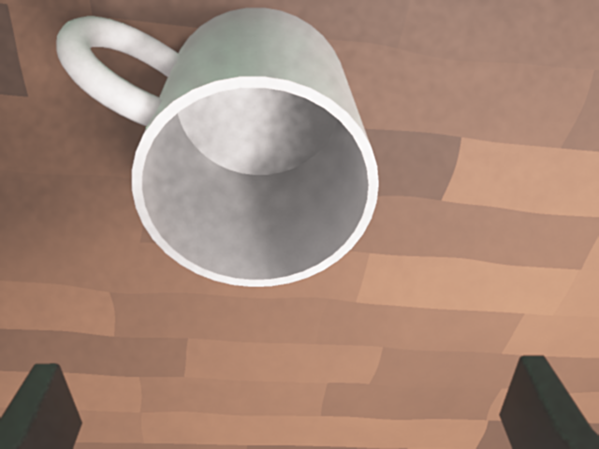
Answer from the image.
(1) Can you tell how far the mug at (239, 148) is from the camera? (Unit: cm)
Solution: 24.6cm
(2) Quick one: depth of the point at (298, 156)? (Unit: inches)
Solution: 9.9in
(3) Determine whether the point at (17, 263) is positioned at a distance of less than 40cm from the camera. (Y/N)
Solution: Y
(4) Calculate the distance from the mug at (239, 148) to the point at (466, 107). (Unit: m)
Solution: 0.108m
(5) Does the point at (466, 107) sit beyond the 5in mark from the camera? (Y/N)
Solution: Y
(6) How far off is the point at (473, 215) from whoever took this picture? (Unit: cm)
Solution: 28.2cm
